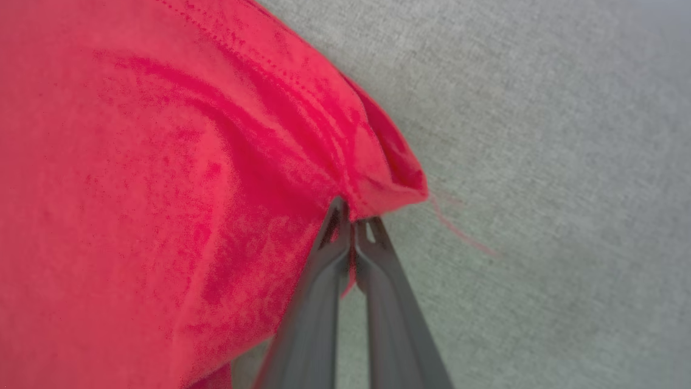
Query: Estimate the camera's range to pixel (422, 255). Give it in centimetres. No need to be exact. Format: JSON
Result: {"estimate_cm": 12}
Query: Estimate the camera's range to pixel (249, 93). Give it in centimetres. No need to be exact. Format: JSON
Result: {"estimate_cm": 11}
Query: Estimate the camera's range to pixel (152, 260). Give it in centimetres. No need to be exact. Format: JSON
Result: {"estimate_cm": 12}
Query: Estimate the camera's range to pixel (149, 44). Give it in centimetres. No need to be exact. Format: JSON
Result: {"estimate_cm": 11}
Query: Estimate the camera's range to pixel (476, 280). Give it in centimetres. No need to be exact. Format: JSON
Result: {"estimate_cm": 13}
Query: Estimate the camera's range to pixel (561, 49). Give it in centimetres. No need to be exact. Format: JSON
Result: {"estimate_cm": 13}
